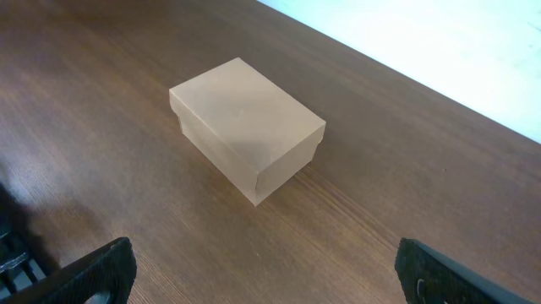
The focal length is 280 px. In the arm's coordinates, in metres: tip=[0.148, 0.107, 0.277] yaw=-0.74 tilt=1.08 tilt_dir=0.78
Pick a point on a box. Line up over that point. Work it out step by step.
Box: pixel (254, 131)
Going straight down, the gripper lands: below the picture
Offset right in the picture ≈ -0.003 m
Offset up in the picture ≈ 0.218 m
Picture right, in the arm's axes = (cos(yaw), sin(yaw)) = (cos(-0.74), sin(-0.74)) = (0.738, -0.674)
Picture up, in the arm's axes = (-sin(yaw), cos(yaw)) = (0.674, 0.738)
Move = offset right × picture right + offset up × picture up = -0.003 × (0.738, -0.674) + 0.218 × (0.674, 0.738) = (0.145, 0.163) m
Goal = tip + move = (0.148, 0.107) + (0.145, 0.163) = (0.293, 0.270) m
Distance to move = √(0.145² + 0.163²) = 0.218 m
Lined up already (within 0.02 m)? 0.218 ≥ 0.02, so no
